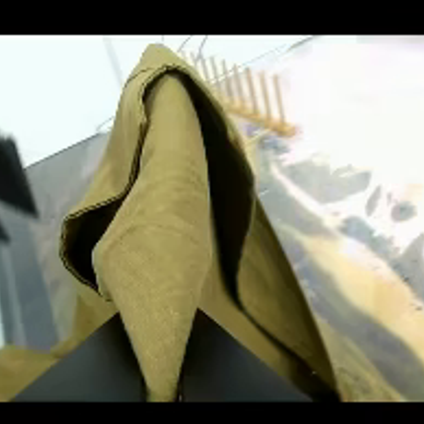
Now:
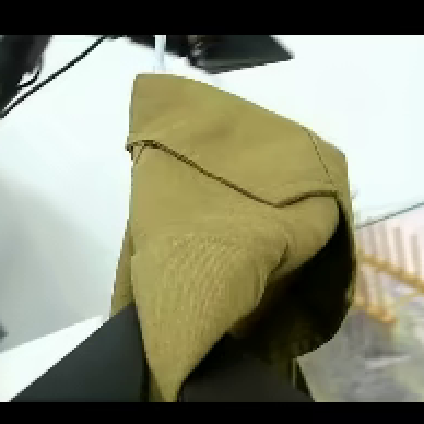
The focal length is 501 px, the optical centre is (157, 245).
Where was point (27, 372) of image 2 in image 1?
out of view
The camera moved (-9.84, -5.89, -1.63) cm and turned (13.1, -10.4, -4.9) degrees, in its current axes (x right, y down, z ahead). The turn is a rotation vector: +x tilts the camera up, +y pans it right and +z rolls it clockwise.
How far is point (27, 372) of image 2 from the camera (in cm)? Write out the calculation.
In image 1: out of view, so can't triangulate
Depth ~ 109.6 cm
